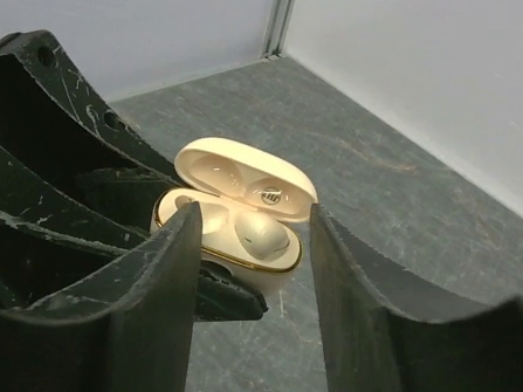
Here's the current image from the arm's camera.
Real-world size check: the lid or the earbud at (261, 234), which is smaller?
the earbud
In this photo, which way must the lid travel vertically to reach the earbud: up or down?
down
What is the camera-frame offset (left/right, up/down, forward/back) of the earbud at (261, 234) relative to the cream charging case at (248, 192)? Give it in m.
right by 0.005 m, down by 0.013 m, back by 0.009 m
